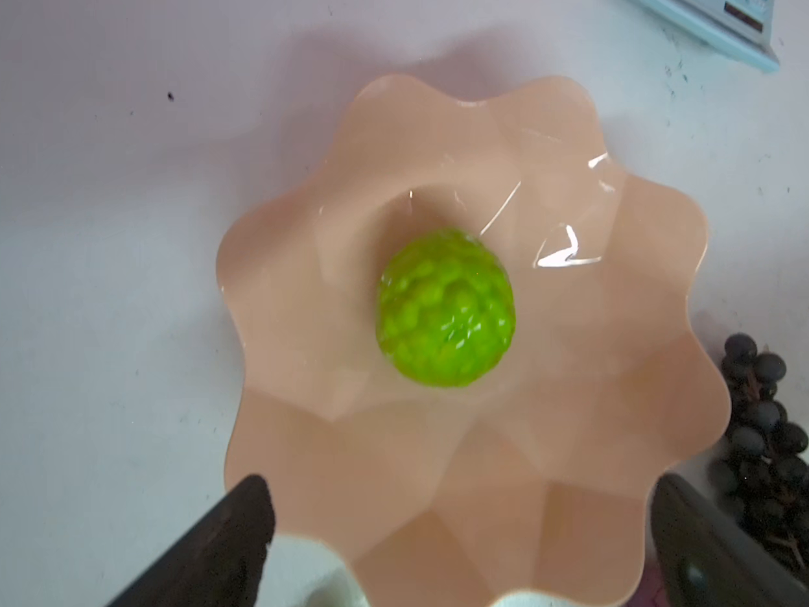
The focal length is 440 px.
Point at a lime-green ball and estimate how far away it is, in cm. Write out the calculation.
Pixel: (446, 296)
Opposite edges: (378, 307), (513, 307)
Apparent size = 513 − 378 = 135 px
Physical size ≈ 6.4 cm
Depth = focal length × physical size ÷ apparent size = 440 × 6.4 ÷ 135 = 20.9 cm
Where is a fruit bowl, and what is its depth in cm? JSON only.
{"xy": [472, 493], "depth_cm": 23.6}
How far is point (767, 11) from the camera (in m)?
0.313
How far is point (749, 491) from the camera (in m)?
0.276
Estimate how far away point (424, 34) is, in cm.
28.2
